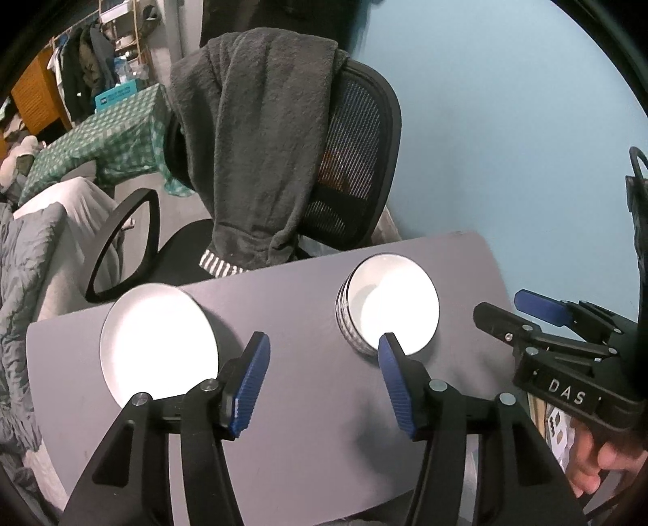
[request] Range to point [272, 293]?
[reply] About 308 millimeters
[request] Need to know if the dark grey towel at pixel [259, 142] is further from the camera than the small grey table at pixel [308, 405]. Reply YES or NO.
[reply] YES
[request] Is point [482, 276] located more distant from the camera compared to point [413, 185]? Reply YES or NO.
[reply] NO
